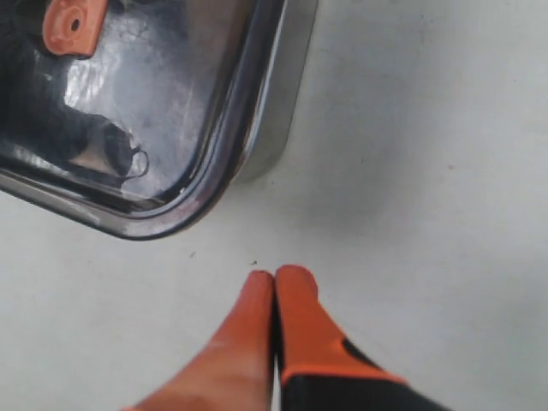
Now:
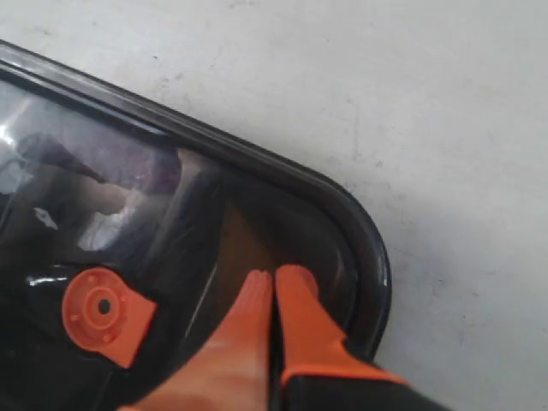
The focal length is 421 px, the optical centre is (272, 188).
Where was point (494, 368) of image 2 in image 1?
[457, 58]
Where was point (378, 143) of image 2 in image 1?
out of view
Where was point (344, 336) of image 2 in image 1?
on the gripper
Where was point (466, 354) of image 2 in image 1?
[428, 53]
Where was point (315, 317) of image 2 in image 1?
on the gripper
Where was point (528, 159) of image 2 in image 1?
out of view
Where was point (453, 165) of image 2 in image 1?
out of view
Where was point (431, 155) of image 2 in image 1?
out of view
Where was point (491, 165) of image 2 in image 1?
out of view
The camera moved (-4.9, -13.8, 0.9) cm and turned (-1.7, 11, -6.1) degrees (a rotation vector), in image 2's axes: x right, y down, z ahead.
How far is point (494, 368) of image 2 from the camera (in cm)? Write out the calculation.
Match in image 1: (457, 58)
Lens distortion: small
With the camera's turn undone = (457, 58) rotated by (1.7, -11, 6.1) degrees = (381, 68)
Parallax in y = 68 − 368 = -300 px
Pixels from centre = 68 − 188 = -120 px
Depth = (focal length × move down − pixels from centre × move ahead) / parallax = (421 × (-13.8) − (-120) × 0.9) / (-300) = (-5809.8 − (-108)) / (-300) = -5701.8 / (-300) = 19.0 cm
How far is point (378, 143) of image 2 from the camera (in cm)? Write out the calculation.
Match in image 1: out of view, so can't triangulate
Estimated depth ≈ 20.9 cm
